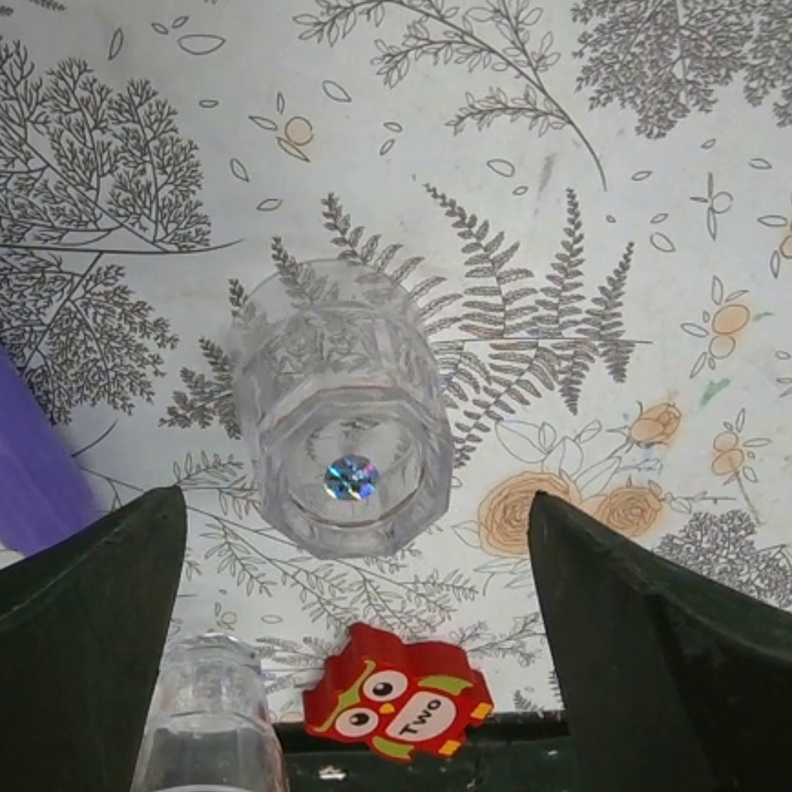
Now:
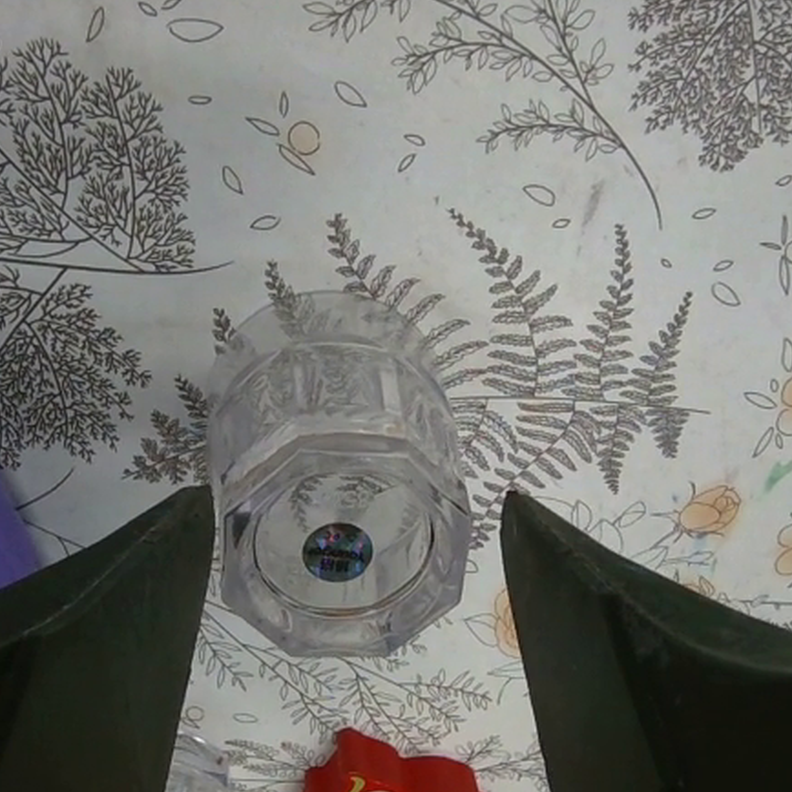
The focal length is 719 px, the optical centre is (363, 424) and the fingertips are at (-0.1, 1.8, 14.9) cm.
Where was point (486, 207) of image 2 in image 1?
[456, 180]
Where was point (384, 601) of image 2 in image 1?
[387, 514]
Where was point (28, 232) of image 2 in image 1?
[67, 224]
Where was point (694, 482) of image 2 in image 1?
[641, 402]
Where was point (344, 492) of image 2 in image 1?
[351, 430]
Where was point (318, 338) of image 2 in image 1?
[321, 304]
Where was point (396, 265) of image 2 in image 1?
[382, 234]
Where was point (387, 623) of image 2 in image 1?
[392, 530]
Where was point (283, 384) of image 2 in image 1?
[297, 347]
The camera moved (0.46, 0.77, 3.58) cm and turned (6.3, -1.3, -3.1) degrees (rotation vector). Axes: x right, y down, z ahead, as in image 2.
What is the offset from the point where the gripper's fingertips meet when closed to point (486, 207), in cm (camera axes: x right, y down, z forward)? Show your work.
In image 1: (456, 180)
Lens distortion: small
With the camera's turn undone = (456, 180) rotated by (-6.3, 1.3, 3.1) degrees = (480, 270)
Parallax in y = 270 - 207 = 63 px
Pixels from centre = 270 - 424 = -154 px
Depth = (focal length * move down - pixels from centre * move ahead) / parallax = (719 * 0.77 - (-154) * 3.58) / 63 = (553.63 - (-551.32)) / 63 = 1104.95 / 63 = 17.5 cm
Right of the camera = (x - centre x) * depth / focal length = (486 - 363) * 17.5 / 719 = 3.0 cm
Down from the camera = (y - centre y) * depth / focal length = (207 - 424) * 17.5 / 719 = -5.3 cm
From the fingertips = (right, down, depth) - fingertips = (3.0, -5.3, 17.5) - (-0.1, 1.8, 14.9) = (3.1, -7.1, 2.6) cm
Between the fingers? no
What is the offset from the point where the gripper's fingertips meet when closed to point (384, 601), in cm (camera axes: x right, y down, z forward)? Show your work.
In image 1: (387, 514)
Lens distortion: small, but the point shifts too little to triangulate reliably
Depth by eye: about 13.5 cm
Right of the camera = (x - centre x) * depth / focal length = (384 - 363) * 13.5 / 719 = 0.4 cm
Down from the camera = (y - centre y) * depth / focal length = (601 - 424) * 13.5 / 719 = 3.3 cm
From the fingertips = (right, down, depth) - fingertips = (0.4, 3.3, 13.5) - (-0.1, 1.8, 14.9) = (0.5, 1.5, -1.4) cm
Between the fingers? yes
